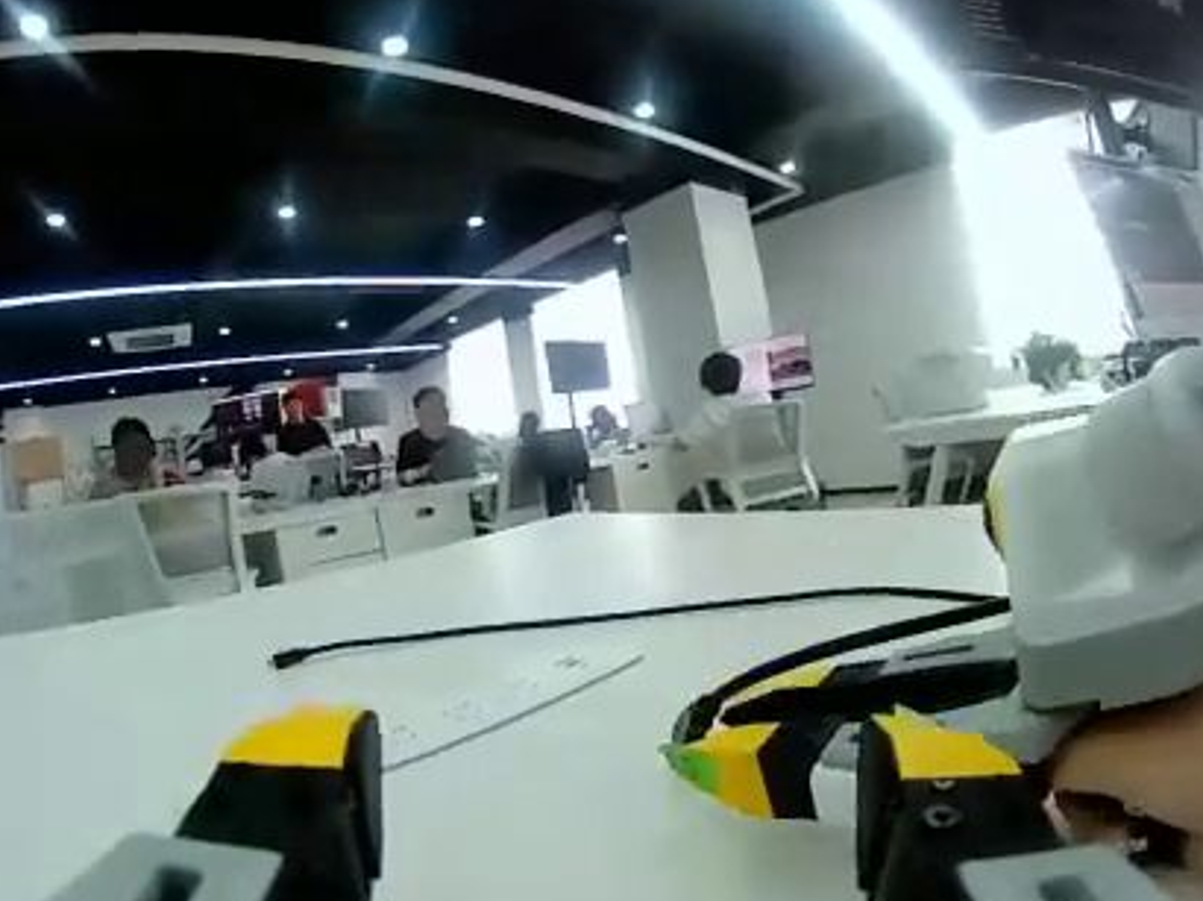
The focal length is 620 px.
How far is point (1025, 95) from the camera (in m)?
3.223
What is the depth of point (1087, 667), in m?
0.104
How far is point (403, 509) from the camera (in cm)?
226.9
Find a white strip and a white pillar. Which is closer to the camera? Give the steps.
White strip: pixel (218, 362), depth ≈ 533.8 cm
White pillar: pixel (699, 300), depth ≈ 436.3 cm
Comparison: 436.3 < 533.8
Closer: white pillar
